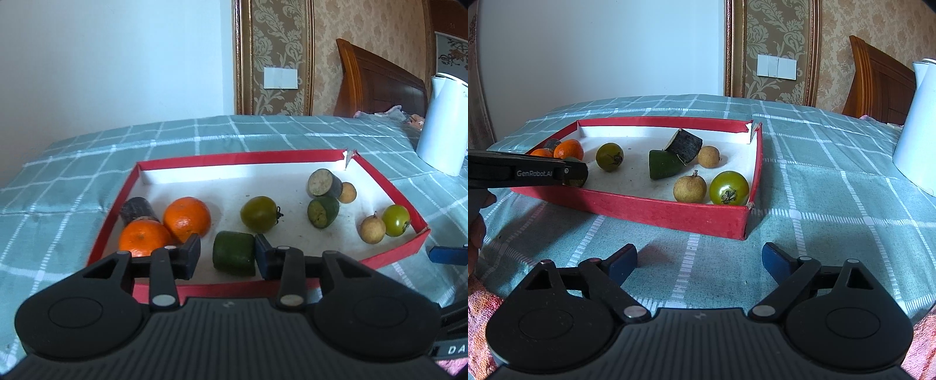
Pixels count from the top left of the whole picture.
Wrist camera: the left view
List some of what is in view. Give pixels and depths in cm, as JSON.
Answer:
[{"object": "dark brown stub", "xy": [137, 208], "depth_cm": 18.9}, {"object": "dried stem", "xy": [278, 214], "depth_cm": 19.7}, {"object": "small tan round fruit", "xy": [348, 192], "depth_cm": 22.8}, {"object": "white floor", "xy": [363, 187], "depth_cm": 26.4}]

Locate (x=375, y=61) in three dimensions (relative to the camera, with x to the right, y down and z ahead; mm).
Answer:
(929, -778, 965)

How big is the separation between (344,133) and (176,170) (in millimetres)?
417

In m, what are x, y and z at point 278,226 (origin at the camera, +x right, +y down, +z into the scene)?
(0.051, 0.042, 0.212)

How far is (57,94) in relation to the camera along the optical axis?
55.3 cm

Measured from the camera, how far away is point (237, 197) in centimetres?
25.4

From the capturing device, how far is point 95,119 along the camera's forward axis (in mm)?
666

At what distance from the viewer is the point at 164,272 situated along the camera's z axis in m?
0.078

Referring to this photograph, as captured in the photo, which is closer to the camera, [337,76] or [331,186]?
[331,186]

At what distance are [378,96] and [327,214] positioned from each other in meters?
1.303

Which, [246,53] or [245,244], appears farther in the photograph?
[246,53]

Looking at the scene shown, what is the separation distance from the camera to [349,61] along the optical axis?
0.845 meters

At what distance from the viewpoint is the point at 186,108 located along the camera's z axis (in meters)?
0.793

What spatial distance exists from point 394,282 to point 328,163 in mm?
264

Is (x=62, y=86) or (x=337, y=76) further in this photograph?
(x=337, y=76)

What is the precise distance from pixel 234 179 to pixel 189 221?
0.404 feet

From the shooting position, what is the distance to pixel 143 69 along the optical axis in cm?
65.7

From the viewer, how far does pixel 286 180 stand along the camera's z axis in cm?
28.0
